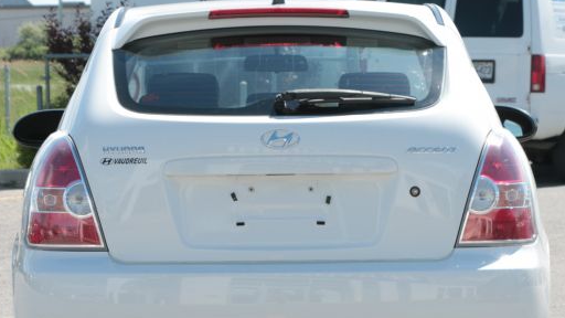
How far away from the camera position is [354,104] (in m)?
5.18

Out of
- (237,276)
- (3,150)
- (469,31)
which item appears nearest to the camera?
(237,276)

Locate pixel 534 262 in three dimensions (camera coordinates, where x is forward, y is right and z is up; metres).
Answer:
(5.06, 0.80, -0.33)

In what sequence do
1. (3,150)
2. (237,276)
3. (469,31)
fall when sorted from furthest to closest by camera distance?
(3,150) > (469,31) > (237,276)

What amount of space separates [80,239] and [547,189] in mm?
11769

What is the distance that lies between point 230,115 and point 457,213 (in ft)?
2.59

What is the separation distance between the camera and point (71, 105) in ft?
17.7

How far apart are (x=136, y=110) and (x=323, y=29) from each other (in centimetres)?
75

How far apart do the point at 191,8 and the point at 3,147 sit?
15099 millimetres

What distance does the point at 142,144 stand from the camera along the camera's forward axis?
504 centimetres

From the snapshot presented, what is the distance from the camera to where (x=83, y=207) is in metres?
5.04

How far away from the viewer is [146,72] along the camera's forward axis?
535 centimetres

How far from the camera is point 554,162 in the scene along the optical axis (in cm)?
1675

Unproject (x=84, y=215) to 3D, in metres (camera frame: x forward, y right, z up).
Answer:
(5.03, -0.63, -0.18)

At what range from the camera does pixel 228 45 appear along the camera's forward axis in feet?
17.8

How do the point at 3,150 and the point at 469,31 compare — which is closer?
the point at 469,31

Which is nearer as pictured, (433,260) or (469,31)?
(433,260)

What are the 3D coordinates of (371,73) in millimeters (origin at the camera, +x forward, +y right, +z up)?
(5342, 297, 286)

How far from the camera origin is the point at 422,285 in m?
4.93

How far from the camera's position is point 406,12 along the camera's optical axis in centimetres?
556

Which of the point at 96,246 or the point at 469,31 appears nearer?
the point at 96,246

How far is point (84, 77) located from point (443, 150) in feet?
4.20

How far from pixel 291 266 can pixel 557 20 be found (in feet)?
39.1
